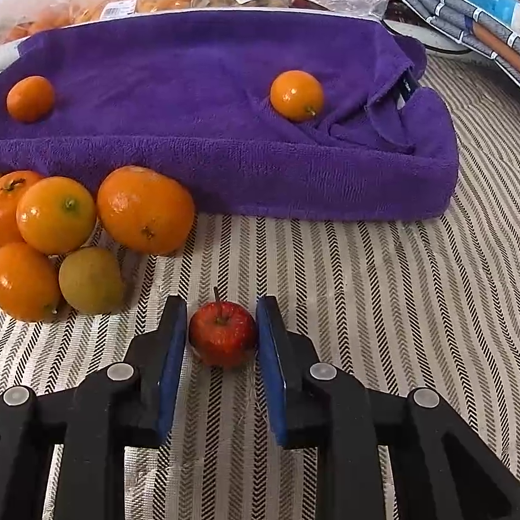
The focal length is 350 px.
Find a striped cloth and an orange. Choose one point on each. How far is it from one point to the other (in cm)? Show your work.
Striped cloth: at (513, 268), depth ~ 12.7 cm
Orange: at (147, 210), depth ~ 13.1 cm
Difference in the image plane ~ 17.9 cm
Depth difference = 13.1 - 12.7 = 0.4 cm
Total distance = sqrt(difference in the image plane**2 + depth difference**2) = sqrt(17.9**2 + 0.4**2) = 17.9 cm
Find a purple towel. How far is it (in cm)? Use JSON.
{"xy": [169, 92], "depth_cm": 24.1}
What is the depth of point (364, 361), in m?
0.113
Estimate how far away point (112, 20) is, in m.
0.295
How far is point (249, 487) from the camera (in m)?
0.086
